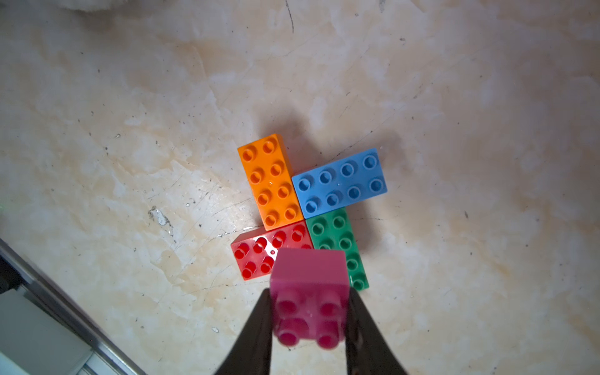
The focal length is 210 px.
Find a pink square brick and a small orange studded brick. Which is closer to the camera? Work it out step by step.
Pink square brick: at (309, 275), depth ≈ 8.7 cm
Small orange studded brick: at (263, 155), depth ≈ 15.6 cm
Depths: 8.7 < 15.6
Closer to the camera: pink square brick
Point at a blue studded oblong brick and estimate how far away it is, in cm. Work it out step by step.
Pixel: (347, 181)
Edges: (298, 198), (381, 169)
Apparent size = √((381 - 298)² + (198 - 169)²) = 88 px
Real size ≈ 6.3 cm
Distance = focal length · real size / apparent size = 210 · 6.3 / 88 = 15.0 cm
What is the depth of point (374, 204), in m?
0.191
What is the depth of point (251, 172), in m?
0.159
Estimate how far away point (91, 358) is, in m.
0.246
